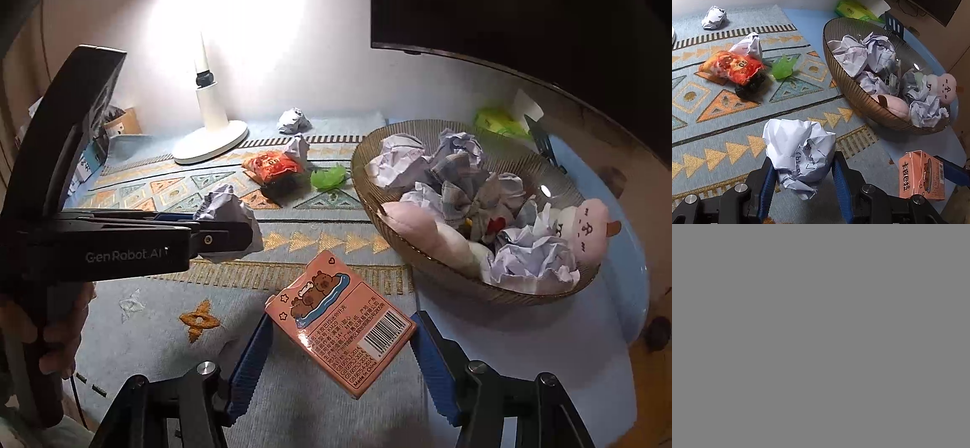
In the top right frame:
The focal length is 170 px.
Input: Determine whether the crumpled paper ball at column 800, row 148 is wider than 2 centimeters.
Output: Yes.
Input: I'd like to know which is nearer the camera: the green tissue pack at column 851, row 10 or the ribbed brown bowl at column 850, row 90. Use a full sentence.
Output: Out of the green tissue pack at column 851, row 10 and the ribbed brown bowl at column 850, row 90, closest to the camera is the ribbed brown bowl.
